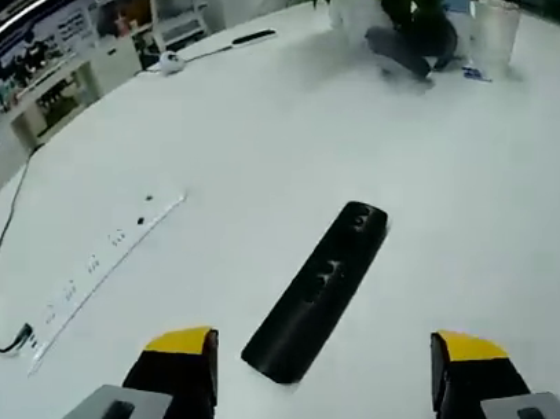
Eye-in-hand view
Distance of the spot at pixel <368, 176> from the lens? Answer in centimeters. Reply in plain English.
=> 26.8 cm or so.
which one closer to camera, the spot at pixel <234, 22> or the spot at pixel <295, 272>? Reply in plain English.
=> I'd say the spot at pixel <295, 272>.
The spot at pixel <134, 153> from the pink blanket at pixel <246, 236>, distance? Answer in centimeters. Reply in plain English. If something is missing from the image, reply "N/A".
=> N/A
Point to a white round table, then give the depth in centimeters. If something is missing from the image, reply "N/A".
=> <534, 204>, 19.7 cm
